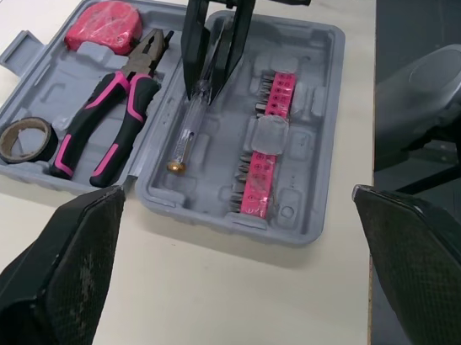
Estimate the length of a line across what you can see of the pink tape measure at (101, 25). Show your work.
True size ≈ 6.0 cm
Edges: (74, 23), (141, 30)
Size in the image = √((141 − 74)² + (30 − 23)²) = 67 px
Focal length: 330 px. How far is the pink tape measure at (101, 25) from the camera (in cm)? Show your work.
Depth = focal length × true size ÷ size in the image = 330 × 6.0 ÷ 67 = 29.6 cm
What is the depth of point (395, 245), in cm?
8.0
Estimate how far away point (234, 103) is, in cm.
26.1
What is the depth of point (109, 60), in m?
0.281
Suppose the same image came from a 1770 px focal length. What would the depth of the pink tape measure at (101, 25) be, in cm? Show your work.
Depth = focal length × true size ÷ size in the image = 1770 × 6.0 ÷ 67 = 158.5 cm
